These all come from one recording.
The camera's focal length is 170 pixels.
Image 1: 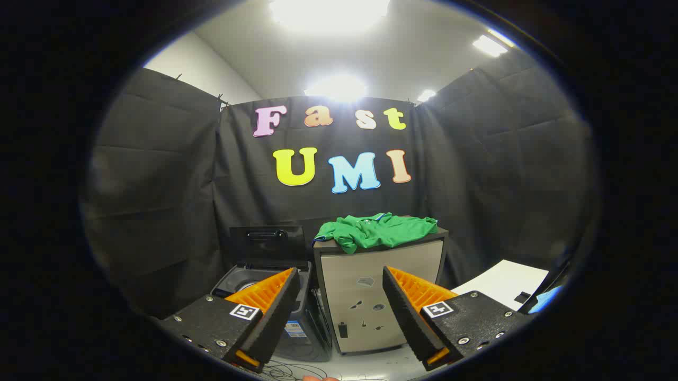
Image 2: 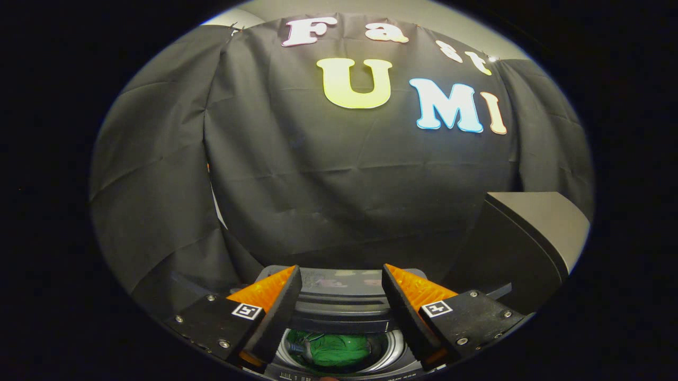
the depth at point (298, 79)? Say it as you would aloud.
Fifty-one centimetres.
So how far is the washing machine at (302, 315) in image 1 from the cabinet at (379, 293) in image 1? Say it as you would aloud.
Twenty-five centimetres.
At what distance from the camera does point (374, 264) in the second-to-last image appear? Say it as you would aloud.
Forty-three centimetres.
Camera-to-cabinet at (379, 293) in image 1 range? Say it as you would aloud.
Forty-four centimetres.
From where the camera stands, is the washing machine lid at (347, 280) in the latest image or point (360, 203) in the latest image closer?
The washing machine lid at (347, 280) in the latest image.
